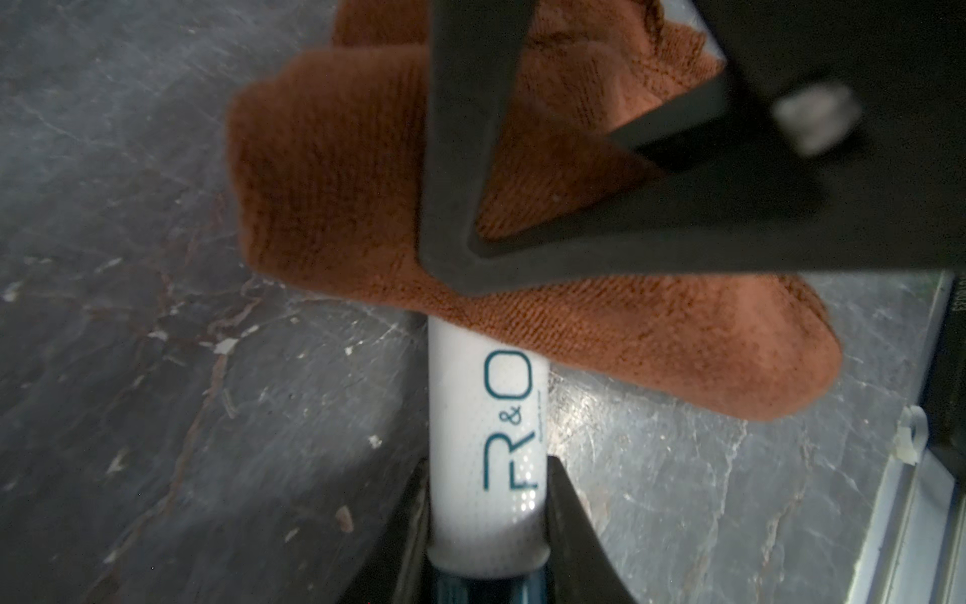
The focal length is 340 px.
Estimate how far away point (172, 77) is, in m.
0.104
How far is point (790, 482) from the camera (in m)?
0.133
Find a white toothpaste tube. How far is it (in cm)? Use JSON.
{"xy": [486, 398], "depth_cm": 7.9}
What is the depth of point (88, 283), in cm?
8.8
